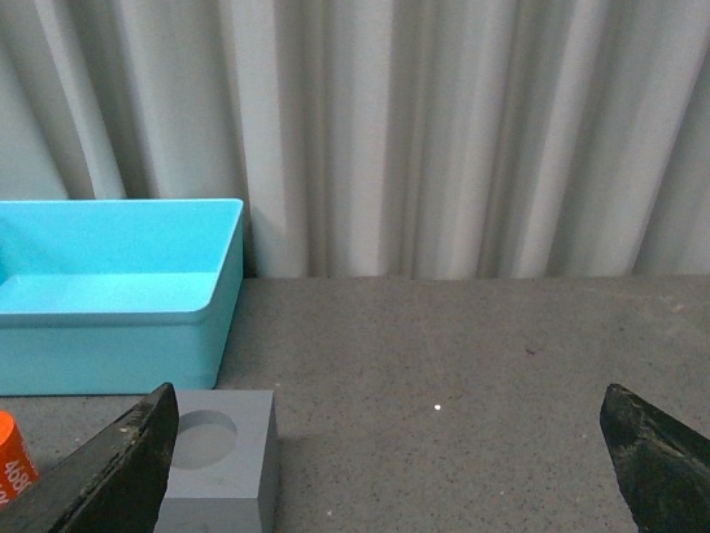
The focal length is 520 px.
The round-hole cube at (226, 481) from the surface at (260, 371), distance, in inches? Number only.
7.9
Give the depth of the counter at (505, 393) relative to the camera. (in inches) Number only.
18.9
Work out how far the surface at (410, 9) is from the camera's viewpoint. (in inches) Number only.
21.2
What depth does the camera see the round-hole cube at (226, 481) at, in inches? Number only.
11.8
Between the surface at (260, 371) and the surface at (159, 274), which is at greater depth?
surface at (159, 274)
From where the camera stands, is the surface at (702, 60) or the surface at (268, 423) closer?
surface at (268, 423)
